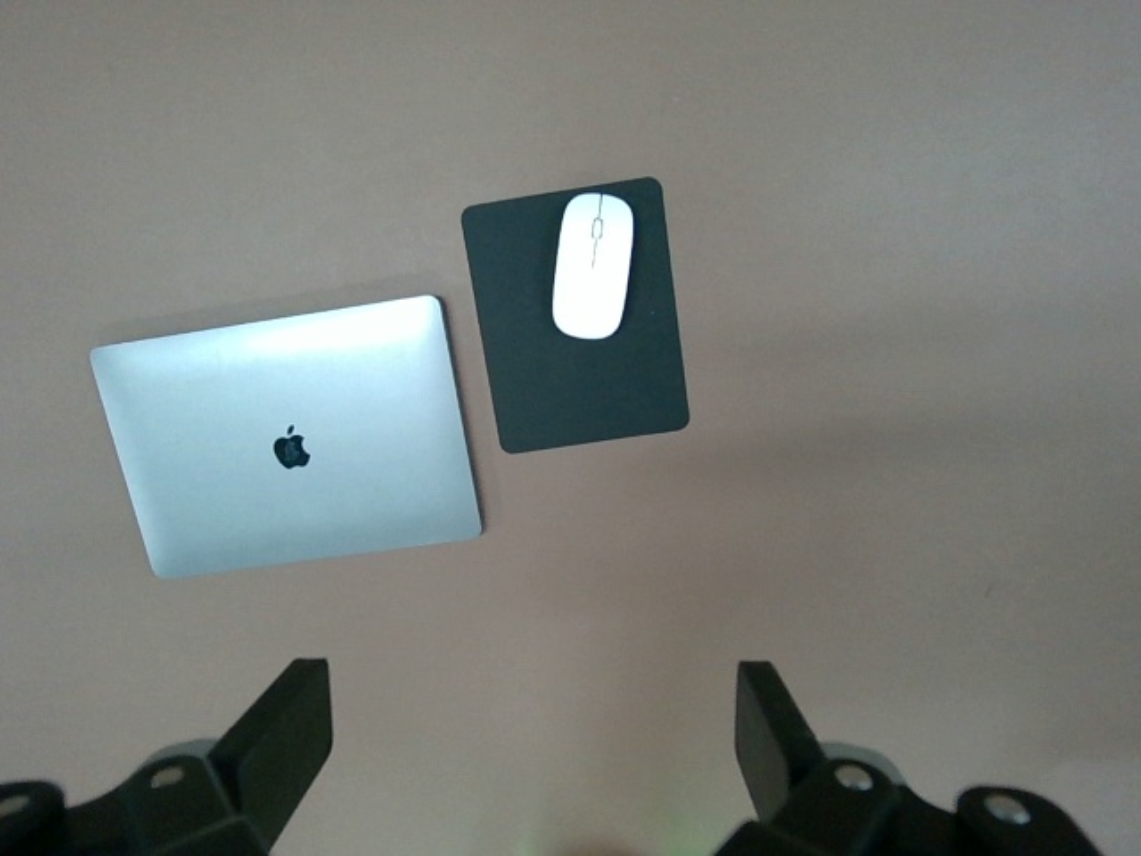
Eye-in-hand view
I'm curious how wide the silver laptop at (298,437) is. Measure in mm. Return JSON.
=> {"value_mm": 210}
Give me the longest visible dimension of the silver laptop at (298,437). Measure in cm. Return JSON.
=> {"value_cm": 31}
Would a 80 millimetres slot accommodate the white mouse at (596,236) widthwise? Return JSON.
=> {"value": true}
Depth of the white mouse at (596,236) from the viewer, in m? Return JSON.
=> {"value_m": 0.54}
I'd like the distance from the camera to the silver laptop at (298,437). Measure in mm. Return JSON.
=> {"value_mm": 594}
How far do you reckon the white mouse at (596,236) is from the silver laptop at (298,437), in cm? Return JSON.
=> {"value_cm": 30}
